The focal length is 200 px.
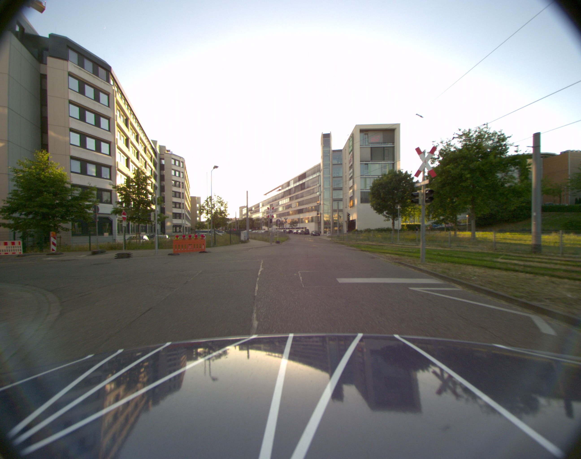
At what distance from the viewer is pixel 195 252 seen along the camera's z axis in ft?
48.6

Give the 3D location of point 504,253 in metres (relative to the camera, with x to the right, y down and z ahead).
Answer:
(12.29, 1.26, 11.76)

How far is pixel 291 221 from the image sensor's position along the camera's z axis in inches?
3088

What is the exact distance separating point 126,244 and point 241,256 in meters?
11.8

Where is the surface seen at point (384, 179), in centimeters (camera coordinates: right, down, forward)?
(1442, -815, 3160)

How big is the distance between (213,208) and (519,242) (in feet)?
106

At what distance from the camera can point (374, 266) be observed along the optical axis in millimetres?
8972

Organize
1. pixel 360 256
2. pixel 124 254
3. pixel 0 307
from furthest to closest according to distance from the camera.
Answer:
pixel 124 254, pixel 360 256, pixel 0 307

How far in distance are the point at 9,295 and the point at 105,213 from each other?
2592 cm

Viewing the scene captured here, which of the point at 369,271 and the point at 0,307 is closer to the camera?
the point at 0,307

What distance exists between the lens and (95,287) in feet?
21.2

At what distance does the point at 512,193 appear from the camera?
15476 millimetres

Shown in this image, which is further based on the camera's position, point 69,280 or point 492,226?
point 492,226

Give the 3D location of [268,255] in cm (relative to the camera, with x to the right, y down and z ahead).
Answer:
(-149, 152, 1317)

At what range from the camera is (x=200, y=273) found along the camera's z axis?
811cm

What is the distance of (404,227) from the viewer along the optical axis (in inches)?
1839

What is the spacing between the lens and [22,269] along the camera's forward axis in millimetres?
9811

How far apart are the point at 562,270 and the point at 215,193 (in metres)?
24.8

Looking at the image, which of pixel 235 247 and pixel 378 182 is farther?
pixel 378 182

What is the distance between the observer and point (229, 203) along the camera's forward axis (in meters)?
23.7

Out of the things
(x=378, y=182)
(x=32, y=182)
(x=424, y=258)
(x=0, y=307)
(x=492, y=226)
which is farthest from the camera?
(x=492, y=226)

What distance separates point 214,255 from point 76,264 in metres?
7.14

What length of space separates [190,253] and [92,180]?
67.9ft
